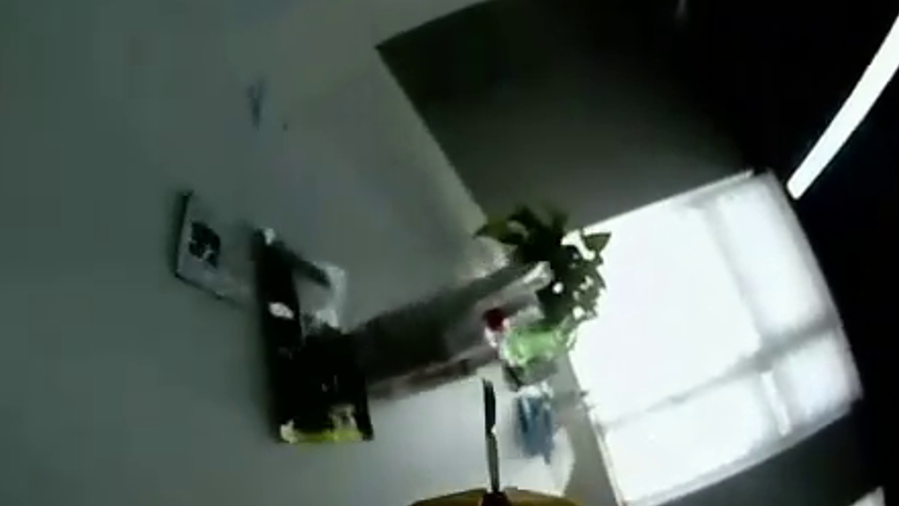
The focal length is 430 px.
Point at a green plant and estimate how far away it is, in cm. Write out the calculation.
Location: (537, 237)
Endpoints: (523, 206), (596, 304)
Span in the image = √((596 − 523)² + (304 − 206)²) = 122 px
Physical span ≈ 33.4 cm
Distance from the camera = focal length × physical span / span in the image = 430 × 33.4 / 122 = 117.7 cm
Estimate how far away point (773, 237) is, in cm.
245.4
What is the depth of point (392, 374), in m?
0.344
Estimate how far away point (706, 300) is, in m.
2.462
